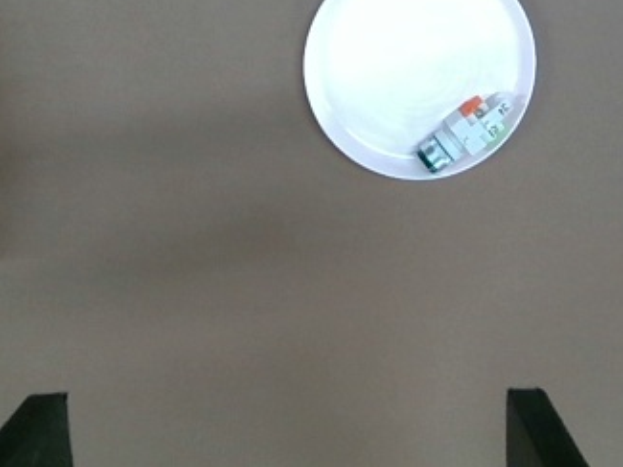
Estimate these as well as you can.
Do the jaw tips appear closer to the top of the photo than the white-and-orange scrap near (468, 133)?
no

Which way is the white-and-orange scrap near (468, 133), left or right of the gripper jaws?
right

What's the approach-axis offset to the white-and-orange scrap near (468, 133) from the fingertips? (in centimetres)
42.1

